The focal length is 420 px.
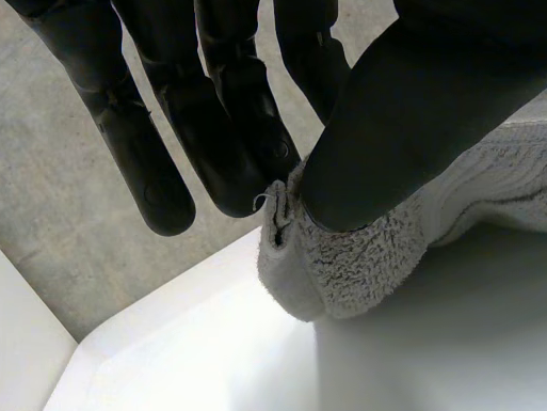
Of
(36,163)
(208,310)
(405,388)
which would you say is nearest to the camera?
(405,388)

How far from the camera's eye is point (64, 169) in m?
0.582

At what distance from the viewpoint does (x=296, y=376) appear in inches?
10.34

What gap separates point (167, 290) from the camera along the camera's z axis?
1.931ft

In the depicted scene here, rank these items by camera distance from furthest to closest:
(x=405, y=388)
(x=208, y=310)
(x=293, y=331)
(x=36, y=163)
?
(x=36, y=163) → (x=208, y=310) → (x=293, y=331) → (x=405, y=388)

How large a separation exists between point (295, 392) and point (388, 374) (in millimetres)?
61

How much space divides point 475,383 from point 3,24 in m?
0.638

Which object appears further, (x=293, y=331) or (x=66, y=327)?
(x=66, y=327)

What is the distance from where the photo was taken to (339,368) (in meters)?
0.246

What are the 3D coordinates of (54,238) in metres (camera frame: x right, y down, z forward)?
(-0.307, 0.047, 0.596)

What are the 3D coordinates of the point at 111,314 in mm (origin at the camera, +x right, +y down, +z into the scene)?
(-241, 163, 624)

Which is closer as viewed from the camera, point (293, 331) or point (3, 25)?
point (293, 331)

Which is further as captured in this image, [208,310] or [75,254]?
[75,254]

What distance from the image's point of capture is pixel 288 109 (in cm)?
62.5

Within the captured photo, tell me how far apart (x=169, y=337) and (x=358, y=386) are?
26.4 cm

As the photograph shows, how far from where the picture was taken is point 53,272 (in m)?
0.604

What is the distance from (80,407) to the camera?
0.398 m

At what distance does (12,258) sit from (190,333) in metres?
0.337

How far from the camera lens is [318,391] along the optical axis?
0.239 m

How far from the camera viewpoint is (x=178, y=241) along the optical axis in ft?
2.059

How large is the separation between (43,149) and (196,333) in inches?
13.80

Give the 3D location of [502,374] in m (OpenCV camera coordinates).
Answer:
(0.104, 0.076, 0.182)

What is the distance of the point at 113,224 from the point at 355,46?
1.444 feet
